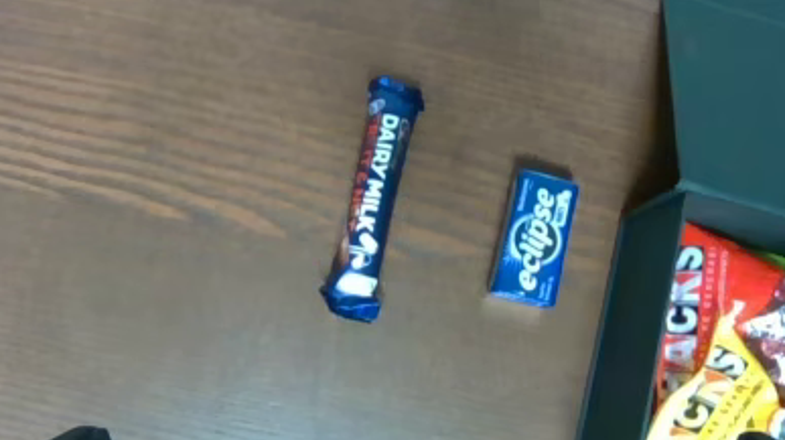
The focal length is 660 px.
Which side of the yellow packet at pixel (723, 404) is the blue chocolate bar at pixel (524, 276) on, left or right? Left.
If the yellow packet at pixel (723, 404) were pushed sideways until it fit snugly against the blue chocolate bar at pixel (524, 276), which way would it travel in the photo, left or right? Left.
